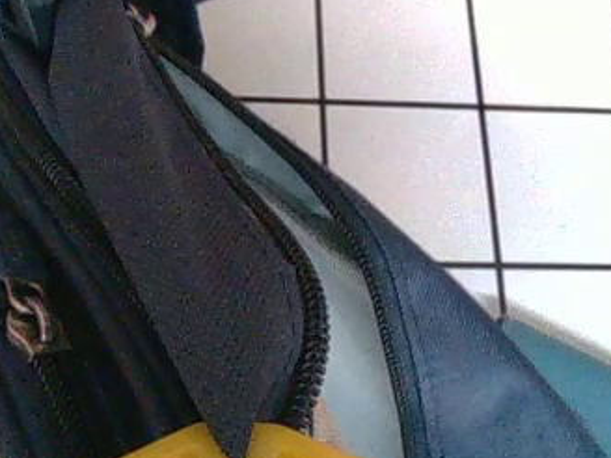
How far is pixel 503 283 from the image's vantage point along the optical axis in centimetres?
44.3

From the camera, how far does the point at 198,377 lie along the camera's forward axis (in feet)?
0.300

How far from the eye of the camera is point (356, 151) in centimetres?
44.7

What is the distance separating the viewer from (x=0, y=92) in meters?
0.128

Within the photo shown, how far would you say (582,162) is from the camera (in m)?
0.472

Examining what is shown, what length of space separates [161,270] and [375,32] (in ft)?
1.302

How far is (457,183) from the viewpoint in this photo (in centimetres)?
45.4

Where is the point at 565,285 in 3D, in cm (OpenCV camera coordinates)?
(14.9, 3.2, 44.9)

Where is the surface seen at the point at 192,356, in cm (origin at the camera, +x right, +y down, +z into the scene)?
(-1.4, 1.6, 9.3)

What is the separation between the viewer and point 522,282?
1.461 ft

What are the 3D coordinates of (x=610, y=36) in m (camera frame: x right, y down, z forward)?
(0.197, -0.126, 0.499)

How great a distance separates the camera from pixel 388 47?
0.469 meters

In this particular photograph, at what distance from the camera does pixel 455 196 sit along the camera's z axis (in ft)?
1.482
